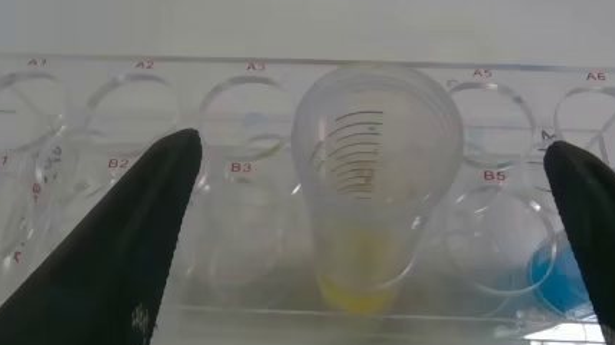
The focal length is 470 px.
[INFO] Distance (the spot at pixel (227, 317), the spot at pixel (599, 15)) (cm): 24.9
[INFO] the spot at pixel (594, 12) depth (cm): 24.7
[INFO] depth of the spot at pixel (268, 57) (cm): 24.9
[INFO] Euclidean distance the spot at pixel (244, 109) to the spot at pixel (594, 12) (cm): 20.4
